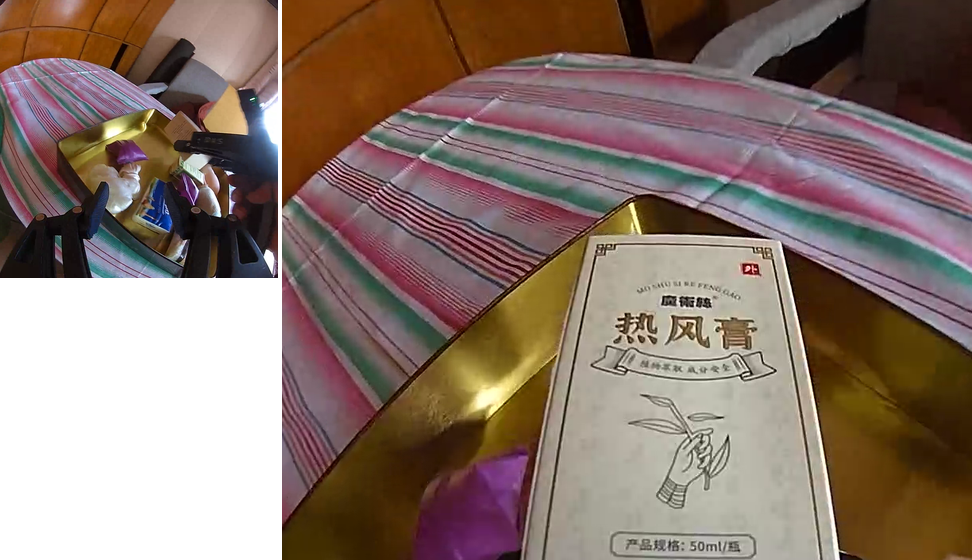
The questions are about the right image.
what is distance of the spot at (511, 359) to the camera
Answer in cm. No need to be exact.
23
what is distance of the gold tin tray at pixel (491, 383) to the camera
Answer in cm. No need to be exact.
22
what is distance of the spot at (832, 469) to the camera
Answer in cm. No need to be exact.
17
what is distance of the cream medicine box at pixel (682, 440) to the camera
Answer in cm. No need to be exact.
8
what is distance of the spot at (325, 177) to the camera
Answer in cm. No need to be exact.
54
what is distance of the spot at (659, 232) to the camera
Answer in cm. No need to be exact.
24
